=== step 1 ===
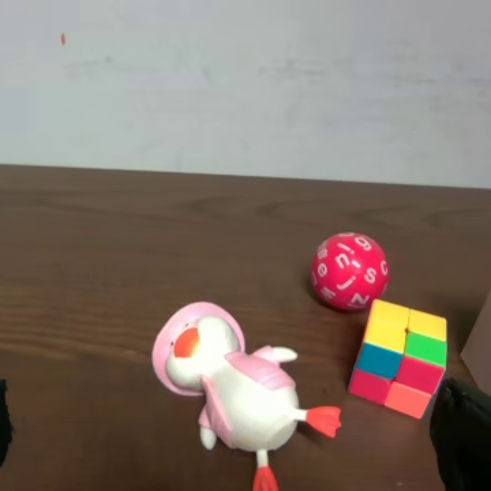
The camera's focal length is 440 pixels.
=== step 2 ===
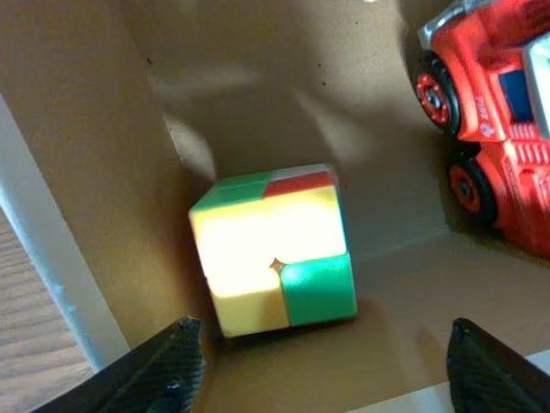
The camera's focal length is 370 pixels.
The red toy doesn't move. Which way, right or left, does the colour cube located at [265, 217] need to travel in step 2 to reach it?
right
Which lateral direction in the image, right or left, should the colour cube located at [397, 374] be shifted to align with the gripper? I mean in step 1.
left
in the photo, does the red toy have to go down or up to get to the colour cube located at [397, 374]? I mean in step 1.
down
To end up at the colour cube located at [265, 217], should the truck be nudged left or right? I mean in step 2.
left
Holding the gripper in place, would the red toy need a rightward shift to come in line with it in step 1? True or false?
False.
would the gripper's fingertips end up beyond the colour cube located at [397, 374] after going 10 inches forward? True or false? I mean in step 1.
True.
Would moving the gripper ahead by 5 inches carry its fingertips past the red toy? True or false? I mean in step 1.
False.
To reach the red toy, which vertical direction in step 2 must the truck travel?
down
